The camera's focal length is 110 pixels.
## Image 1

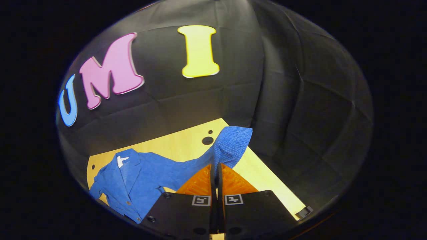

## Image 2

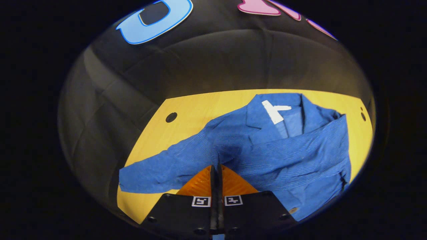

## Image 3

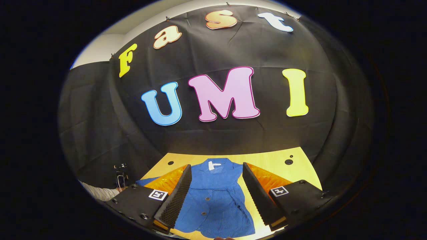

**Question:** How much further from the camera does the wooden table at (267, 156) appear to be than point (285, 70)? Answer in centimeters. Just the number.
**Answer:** 22.4

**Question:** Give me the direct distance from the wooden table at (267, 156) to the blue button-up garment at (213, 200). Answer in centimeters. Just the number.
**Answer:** 47.1

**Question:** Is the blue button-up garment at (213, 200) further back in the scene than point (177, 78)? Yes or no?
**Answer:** No

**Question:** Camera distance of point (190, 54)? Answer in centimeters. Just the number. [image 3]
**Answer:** 48.7

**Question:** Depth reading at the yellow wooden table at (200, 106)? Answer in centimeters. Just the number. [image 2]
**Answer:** 38.9

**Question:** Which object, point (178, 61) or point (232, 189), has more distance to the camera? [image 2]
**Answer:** point (178, 61)

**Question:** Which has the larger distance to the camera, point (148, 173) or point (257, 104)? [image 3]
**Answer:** point (148, 173)

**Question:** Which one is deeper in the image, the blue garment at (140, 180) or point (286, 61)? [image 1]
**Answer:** point (286, 61)

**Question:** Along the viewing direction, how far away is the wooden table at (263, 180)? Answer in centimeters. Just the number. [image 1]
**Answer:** 27.7

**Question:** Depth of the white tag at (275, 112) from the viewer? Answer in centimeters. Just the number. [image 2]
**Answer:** 26.4

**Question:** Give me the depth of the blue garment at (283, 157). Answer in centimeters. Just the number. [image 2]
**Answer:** 16.7

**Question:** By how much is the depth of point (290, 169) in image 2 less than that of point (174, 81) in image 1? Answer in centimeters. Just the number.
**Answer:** 25.4

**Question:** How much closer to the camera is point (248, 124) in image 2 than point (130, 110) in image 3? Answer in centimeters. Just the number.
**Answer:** 45.1

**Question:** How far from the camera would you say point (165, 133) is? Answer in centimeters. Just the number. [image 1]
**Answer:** 55.0

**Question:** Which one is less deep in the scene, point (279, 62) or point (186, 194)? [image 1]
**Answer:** point (186, 194)

